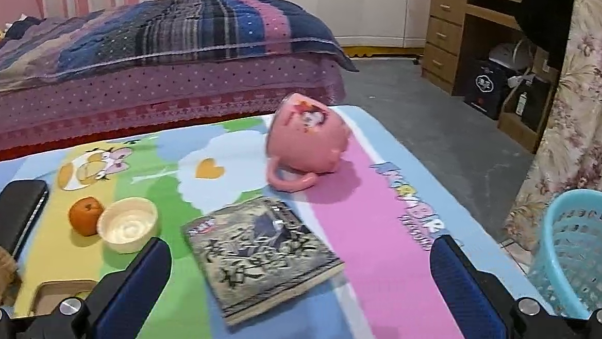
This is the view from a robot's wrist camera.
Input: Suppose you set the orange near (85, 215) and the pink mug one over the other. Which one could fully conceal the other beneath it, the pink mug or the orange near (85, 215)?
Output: The pink mug.
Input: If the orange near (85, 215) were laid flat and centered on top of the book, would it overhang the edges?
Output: No.
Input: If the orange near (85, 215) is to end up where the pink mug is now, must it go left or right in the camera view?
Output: Right.
